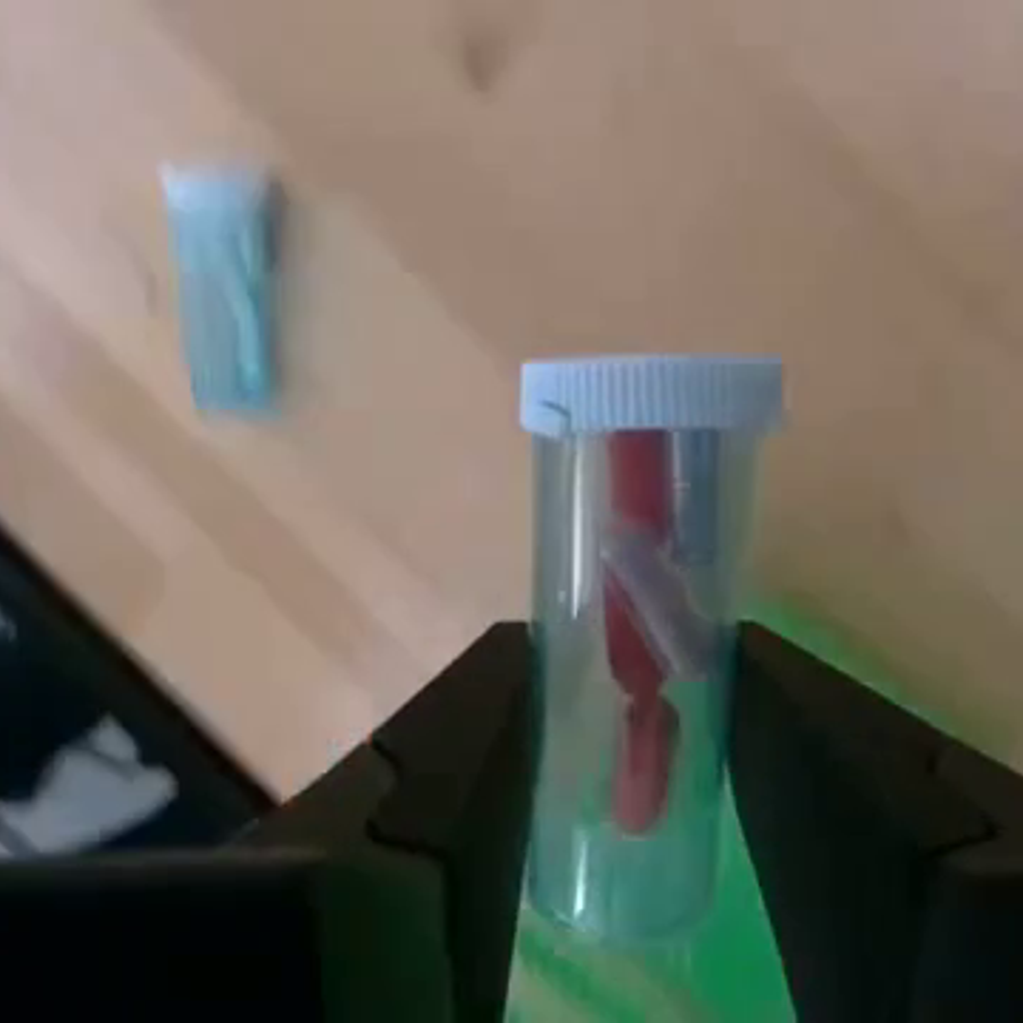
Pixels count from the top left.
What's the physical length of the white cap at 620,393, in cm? 2.6 cm
